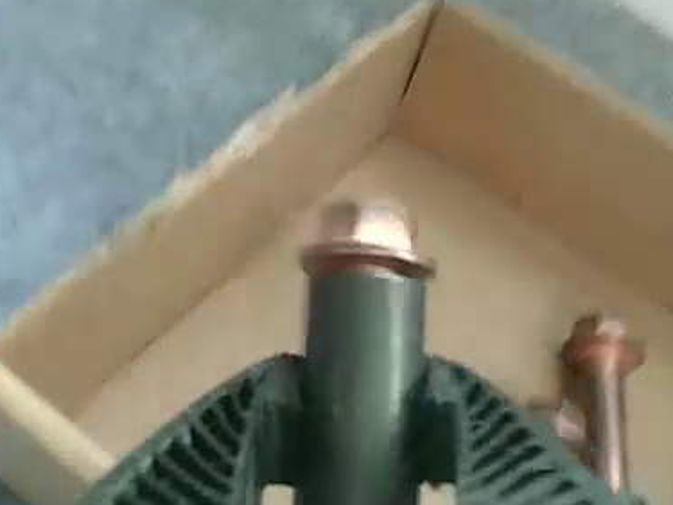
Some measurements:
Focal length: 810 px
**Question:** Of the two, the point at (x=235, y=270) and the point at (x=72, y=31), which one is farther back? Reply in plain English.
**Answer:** The point at (x=72, y=31) is deeper.

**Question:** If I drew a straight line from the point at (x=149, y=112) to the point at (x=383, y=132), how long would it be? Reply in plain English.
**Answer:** Looks like 6.9 cm.

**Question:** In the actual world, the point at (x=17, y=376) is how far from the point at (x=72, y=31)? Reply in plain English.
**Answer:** The distance is about 14.3 cm.

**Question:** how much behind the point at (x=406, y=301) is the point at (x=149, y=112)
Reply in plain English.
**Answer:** 12.5 cm.

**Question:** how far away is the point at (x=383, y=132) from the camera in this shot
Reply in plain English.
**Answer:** Roughly 24.4 cm from the viewpoint.

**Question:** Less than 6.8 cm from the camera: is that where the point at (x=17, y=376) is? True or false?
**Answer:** False.

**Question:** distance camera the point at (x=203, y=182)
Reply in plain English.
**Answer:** 16.2 cm, roughly.

